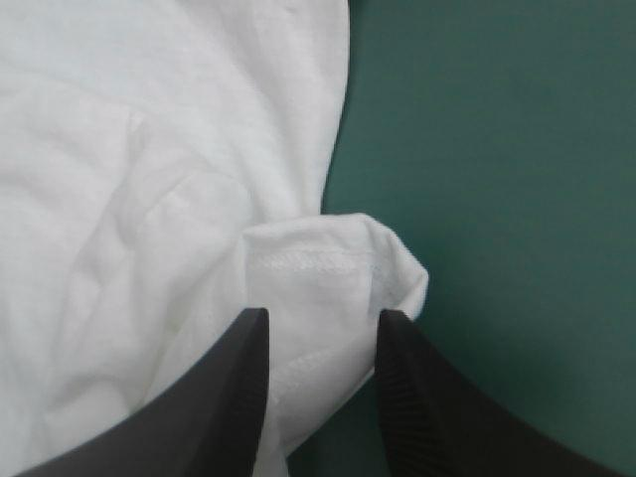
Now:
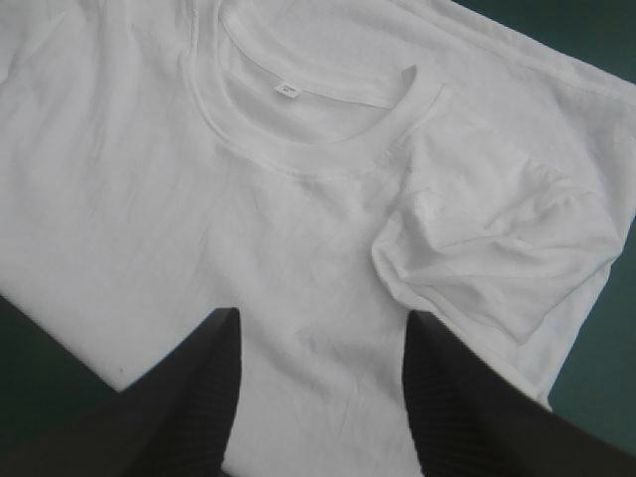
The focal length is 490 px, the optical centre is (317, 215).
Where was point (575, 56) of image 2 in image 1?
out of view
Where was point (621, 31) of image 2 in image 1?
out of view
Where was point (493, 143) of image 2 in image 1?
[66, 105]
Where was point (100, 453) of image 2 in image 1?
on the gripper
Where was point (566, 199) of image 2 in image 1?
[203, 164]
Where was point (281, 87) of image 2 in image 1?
out of view
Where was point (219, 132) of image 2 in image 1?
out of view
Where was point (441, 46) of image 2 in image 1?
out of view
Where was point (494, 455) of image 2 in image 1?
on the gripper
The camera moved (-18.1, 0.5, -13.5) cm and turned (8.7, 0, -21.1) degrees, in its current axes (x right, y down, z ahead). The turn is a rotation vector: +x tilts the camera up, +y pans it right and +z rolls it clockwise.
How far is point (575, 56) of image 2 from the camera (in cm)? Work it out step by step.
In image 1: out of view, so can't triangulate
Depth ≈ 32.8 cm
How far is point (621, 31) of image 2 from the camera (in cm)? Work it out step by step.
In image 1: out of view, so can't triangulate
Depth ≈ 33.0 cm
